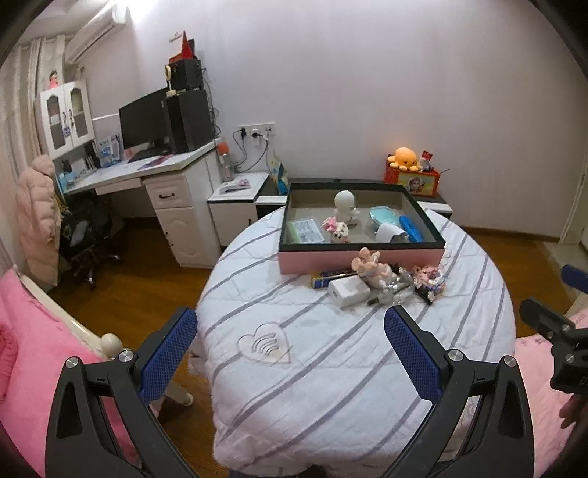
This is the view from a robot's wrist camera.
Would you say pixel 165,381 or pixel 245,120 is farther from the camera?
Pixel 245,120
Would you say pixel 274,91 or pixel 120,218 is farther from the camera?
Pixel 120,218
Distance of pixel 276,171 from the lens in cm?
126.8 cm
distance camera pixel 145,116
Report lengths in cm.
116.8 cm
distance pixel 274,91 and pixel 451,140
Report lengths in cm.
123.3 cm
